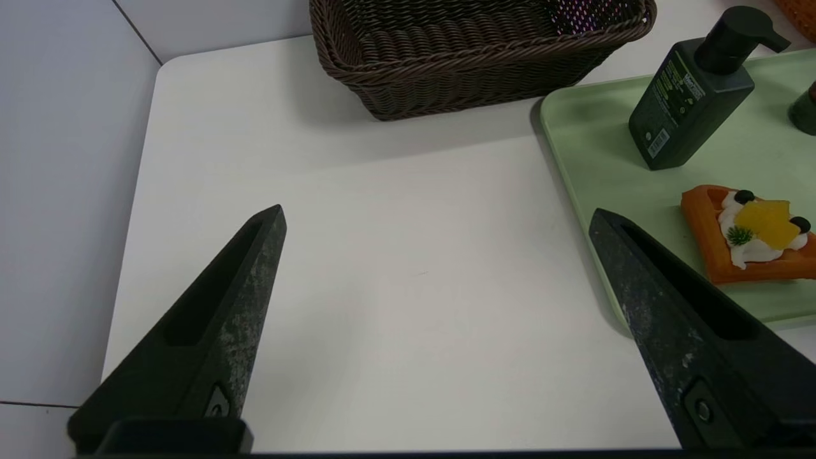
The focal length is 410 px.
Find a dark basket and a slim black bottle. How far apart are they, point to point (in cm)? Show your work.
Dark basket: pixel (431, 56), depth ≈ 34.0 cm
Slim black bottle: pixel (701, 87), depth ≈ 30.9 cm
Offset across the image ≈ 20.7 cm
Depth offset = 34.0 - 30.9 = 3.1 cm
Straight-line distance = √(offset across the image² + depth offset²) = √(20.7² + 3.1²) = 20.9 cm
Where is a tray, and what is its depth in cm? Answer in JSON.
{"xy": [755, 157], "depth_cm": 39.0}
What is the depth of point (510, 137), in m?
0.422
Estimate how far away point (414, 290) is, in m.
0.355
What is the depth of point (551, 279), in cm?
35.0
